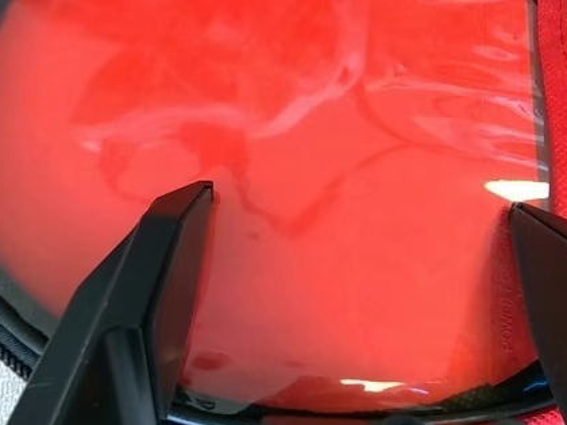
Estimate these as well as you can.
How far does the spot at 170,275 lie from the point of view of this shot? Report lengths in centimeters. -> ~9.5cm
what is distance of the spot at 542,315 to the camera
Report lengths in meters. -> ~0.112m
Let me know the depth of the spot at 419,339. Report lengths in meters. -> ~0.124m
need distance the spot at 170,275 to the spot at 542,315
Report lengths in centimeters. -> ~7.8cm
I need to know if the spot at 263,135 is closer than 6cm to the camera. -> no
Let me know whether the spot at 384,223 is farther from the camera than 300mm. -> no
